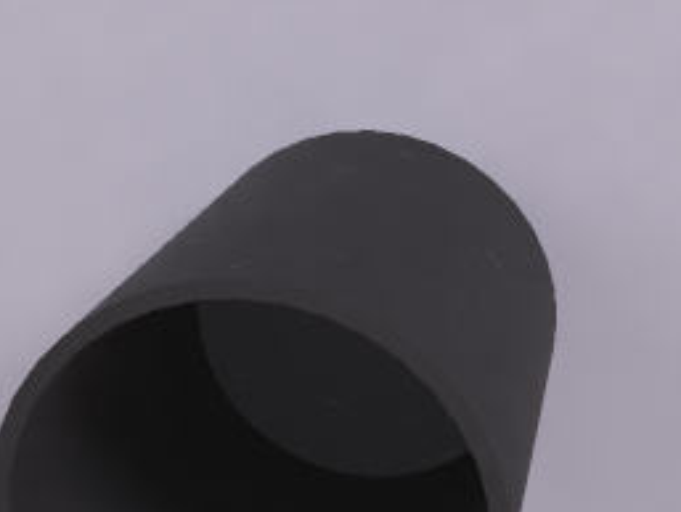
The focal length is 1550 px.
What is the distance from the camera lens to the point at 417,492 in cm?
32.1

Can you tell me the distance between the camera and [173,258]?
9.55 inches

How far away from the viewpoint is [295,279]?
0.733 ft

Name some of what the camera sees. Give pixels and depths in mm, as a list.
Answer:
- mug (290, 460): 333 mm

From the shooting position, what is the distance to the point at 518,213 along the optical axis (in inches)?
12.26

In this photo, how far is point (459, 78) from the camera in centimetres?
31.0
